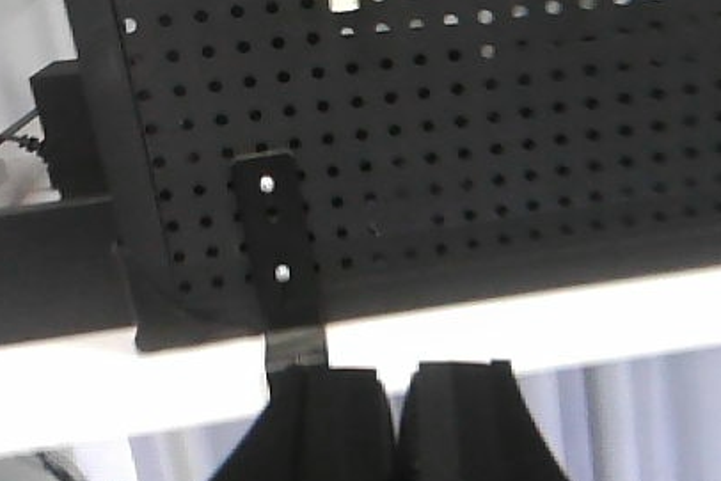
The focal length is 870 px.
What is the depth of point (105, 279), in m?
0.452
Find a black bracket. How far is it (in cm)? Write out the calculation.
Position in the image: (267, 180)
Edge pixels: (251, 266), (312, 254)
Size in pixels = √((312 − 251)² + (266 − 254)²) = 62 px
Physical size ≈ 3.0 cm
Distance = focal length × physical size / size in pixels = 870 × 3.0 / 62 = 42.1 cm
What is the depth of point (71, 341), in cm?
45.8
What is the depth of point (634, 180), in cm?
42.9
